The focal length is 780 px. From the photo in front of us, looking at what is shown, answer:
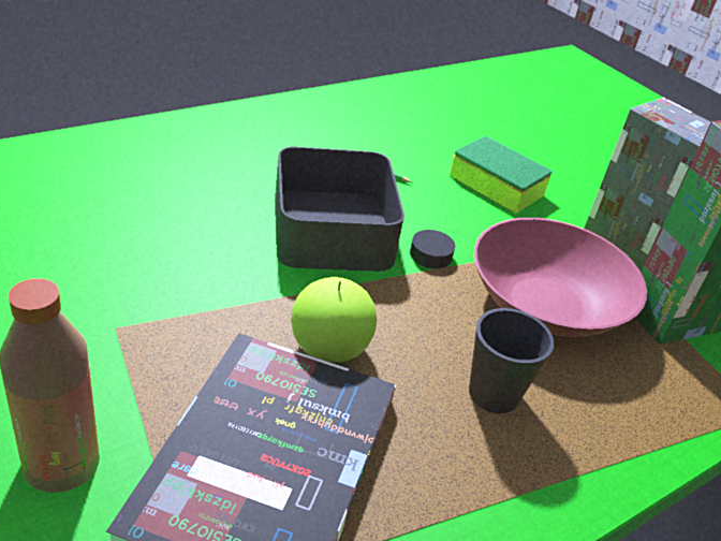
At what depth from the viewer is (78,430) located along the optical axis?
21.77 inches

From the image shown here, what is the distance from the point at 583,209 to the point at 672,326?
0.797 feet

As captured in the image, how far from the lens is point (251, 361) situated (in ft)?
2.224

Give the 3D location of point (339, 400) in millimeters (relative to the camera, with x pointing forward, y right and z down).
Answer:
(656, -18, 109)

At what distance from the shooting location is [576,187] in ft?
3.385

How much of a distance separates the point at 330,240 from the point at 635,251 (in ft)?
1.157

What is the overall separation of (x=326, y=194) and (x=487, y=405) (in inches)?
13.84

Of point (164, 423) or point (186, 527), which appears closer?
point (186, 527)

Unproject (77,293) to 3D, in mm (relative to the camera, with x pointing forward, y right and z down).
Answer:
(747, -270, 22)

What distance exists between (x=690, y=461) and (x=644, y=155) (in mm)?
329

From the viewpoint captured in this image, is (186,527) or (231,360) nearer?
(186,527)

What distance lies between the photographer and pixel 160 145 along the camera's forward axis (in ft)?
3.190

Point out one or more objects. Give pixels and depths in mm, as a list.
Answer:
- bowl (559,275): 863 mm
- bottle (48,390): 513 mm
- sponge (500,173): 957 mm
- bin (336,199): 927 mm

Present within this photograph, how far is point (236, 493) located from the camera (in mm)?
573

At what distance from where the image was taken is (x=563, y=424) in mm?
700

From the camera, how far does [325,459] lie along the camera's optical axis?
607 millimetres

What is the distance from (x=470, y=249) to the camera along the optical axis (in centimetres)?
89.0
